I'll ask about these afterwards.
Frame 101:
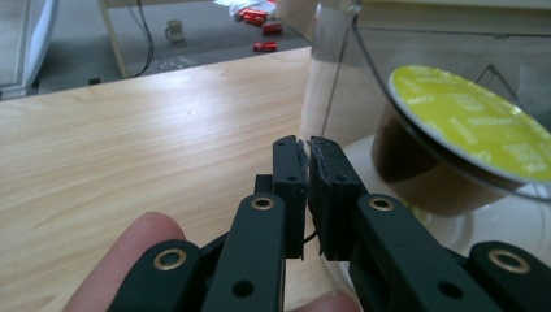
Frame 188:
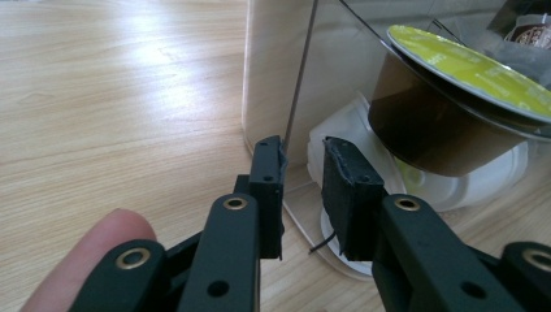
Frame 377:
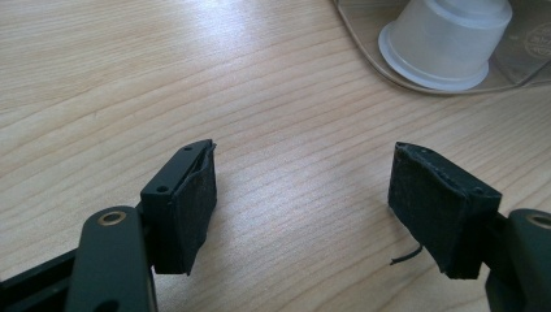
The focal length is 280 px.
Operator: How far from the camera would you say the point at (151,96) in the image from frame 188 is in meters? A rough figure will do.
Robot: ~0.2 metres
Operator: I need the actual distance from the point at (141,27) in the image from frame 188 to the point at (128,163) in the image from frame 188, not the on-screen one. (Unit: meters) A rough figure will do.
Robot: ~0.2 metres
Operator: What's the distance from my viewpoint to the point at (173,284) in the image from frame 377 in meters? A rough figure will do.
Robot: ~0.1 metres
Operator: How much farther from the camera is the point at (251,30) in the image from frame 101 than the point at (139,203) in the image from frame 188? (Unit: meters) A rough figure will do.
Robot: 1.8 metres
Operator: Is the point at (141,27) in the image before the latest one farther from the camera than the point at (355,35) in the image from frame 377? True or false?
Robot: true
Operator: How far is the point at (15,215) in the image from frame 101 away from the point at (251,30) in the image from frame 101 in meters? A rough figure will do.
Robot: ~2.0 metres
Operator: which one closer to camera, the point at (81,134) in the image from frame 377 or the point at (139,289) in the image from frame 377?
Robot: the point at (139,289) in the image from frame 377
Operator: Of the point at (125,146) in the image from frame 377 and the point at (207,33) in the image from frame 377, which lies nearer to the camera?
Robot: the point at (125,146) in the image from frame 377
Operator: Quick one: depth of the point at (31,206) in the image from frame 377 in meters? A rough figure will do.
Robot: ~0.1 metres
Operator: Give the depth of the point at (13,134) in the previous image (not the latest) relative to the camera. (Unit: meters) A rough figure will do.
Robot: ~0.2 metres
